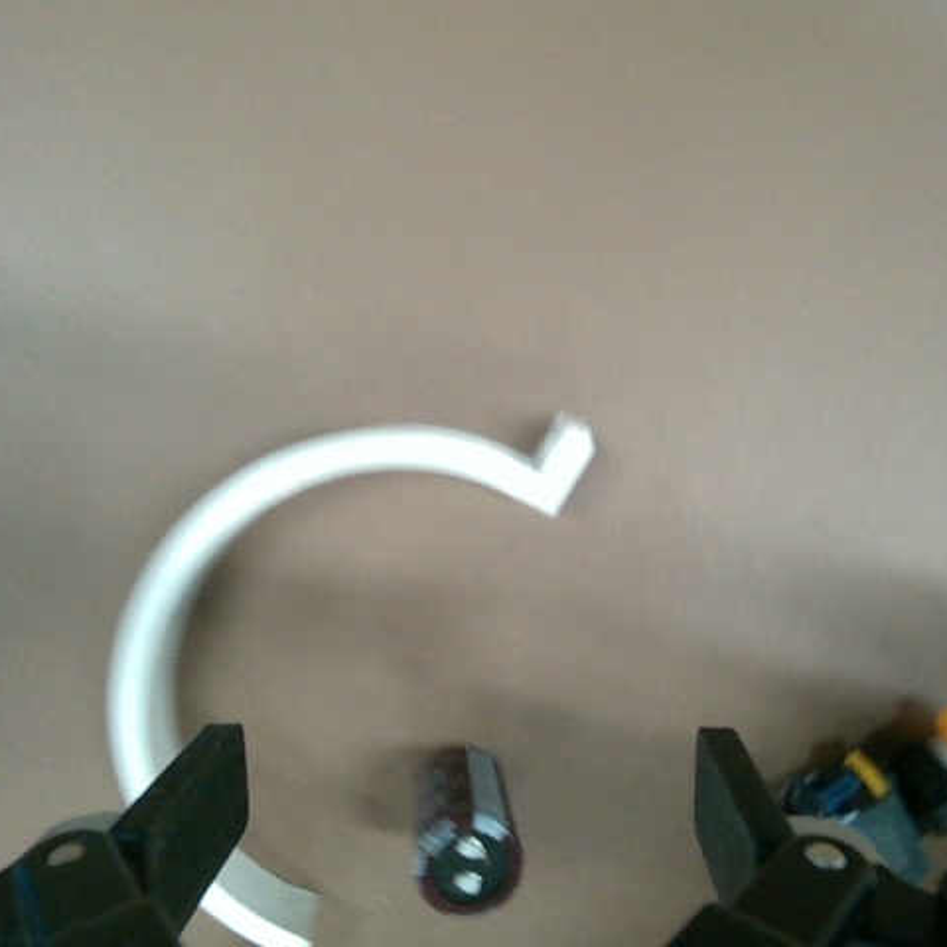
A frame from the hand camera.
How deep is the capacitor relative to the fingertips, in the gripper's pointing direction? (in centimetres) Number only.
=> 3
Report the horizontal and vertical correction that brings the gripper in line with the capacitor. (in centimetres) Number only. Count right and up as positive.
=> +0, -3
